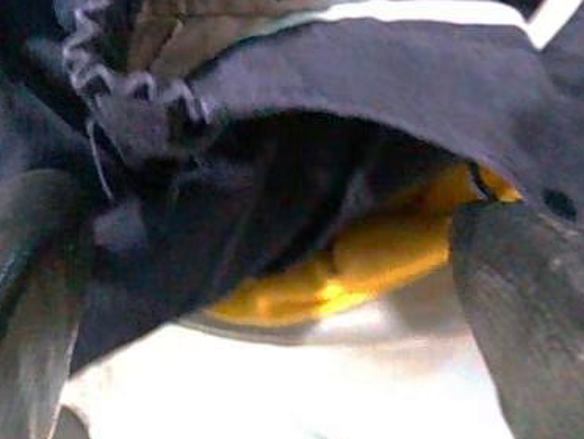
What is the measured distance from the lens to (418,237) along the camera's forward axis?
13.3 cm

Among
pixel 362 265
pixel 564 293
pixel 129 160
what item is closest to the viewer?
pixel 564 293

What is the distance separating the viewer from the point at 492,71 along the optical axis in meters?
0.105

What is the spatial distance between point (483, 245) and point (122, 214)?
58mm

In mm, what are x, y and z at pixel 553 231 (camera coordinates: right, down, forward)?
(33, 1, 83)

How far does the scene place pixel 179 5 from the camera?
10.6 cm

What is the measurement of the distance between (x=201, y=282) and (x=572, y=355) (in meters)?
0.064

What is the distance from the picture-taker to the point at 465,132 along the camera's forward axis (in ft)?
0.306

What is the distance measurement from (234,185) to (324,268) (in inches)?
1.61

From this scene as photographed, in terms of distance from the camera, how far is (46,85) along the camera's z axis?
0.113 meters

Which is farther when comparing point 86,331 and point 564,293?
point 86,331

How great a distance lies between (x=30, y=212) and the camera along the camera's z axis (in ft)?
0.260

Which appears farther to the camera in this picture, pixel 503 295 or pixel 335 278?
pixel 335 278

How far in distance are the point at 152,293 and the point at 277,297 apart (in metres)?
0.035

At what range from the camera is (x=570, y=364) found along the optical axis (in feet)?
0.242

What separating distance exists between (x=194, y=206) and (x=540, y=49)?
8.0 centimetres

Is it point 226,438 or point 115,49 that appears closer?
point 115,49

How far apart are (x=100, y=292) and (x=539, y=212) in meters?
0.071

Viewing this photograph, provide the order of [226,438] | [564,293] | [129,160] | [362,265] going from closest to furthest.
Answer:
[564,293], [129,160], [362,265], [226,438]

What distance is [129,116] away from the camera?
0.089 m

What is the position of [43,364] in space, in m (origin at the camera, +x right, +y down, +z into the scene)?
(-0.030, 0.018, 0.076)

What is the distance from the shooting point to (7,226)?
0.245 feet

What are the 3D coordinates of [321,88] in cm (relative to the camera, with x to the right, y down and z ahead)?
(0.4, -1.9, 9.3)
